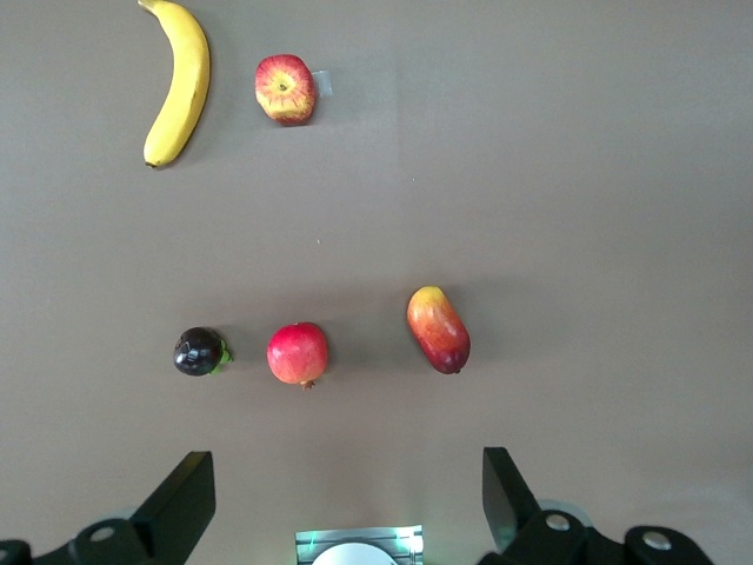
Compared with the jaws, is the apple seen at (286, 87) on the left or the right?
Left.
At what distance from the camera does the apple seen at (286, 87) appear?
0.497 metres.
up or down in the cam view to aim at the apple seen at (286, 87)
Up.
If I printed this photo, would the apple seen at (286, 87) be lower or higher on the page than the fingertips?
Higher.
